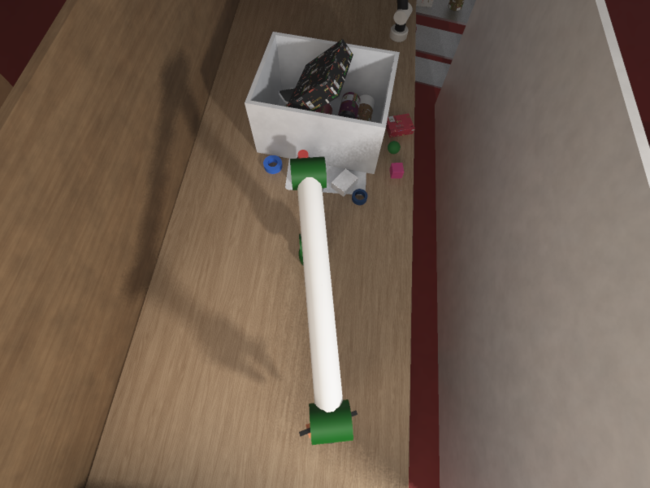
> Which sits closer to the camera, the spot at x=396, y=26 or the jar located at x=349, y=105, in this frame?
jar located at x=349, y=105
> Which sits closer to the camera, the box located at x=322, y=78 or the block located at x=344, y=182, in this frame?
box
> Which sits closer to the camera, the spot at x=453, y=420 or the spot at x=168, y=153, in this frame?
spot at x=168, y=153
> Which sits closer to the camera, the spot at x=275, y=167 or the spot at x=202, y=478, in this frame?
spot at x=202, y=478
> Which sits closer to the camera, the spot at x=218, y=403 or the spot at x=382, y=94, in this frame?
spot at x=218, y=403
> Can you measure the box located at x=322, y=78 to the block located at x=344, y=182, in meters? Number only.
0.307
